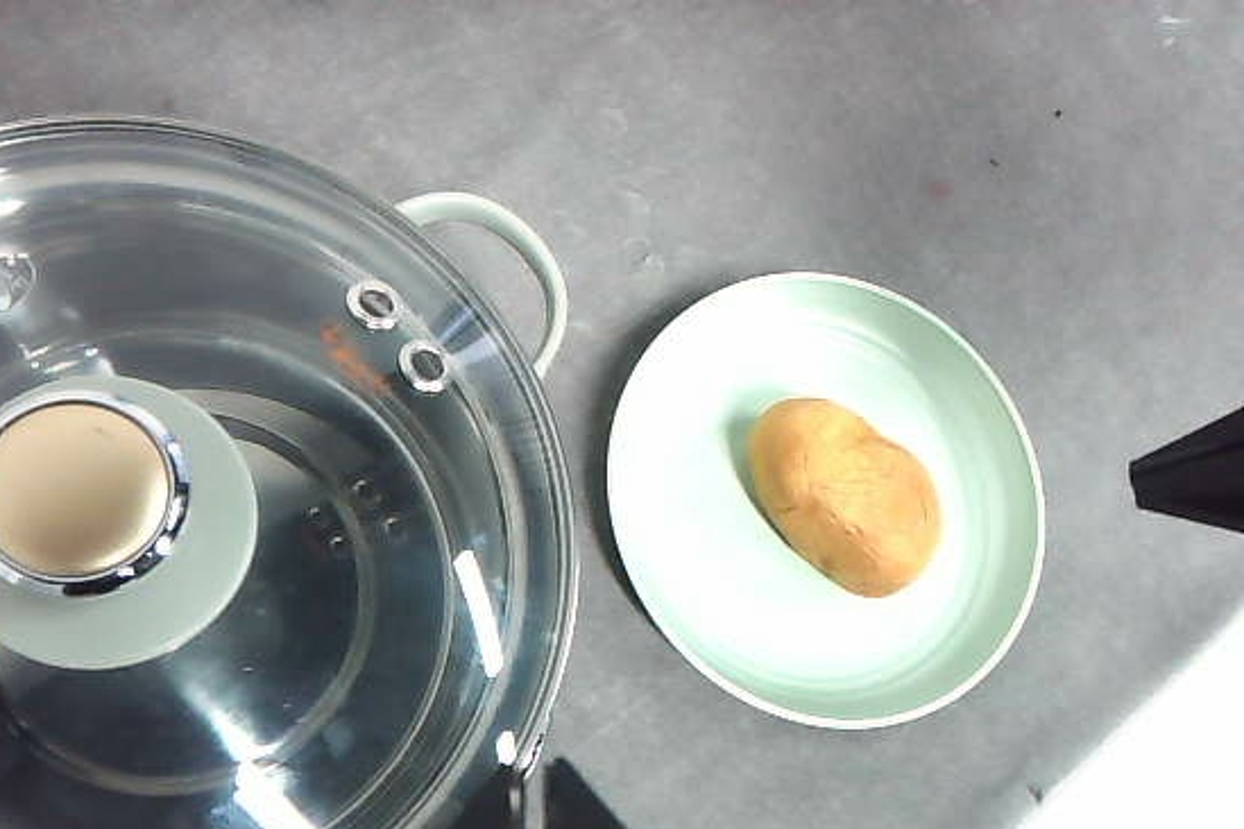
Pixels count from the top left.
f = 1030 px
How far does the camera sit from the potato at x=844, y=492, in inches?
Around 17.1 in.

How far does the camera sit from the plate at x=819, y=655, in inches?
Around 18.1 in.

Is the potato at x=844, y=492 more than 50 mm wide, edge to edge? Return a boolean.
True

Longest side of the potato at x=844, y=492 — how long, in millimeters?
Around 93 mm.

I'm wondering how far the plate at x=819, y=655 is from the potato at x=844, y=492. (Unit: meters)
Around 0.076 m.

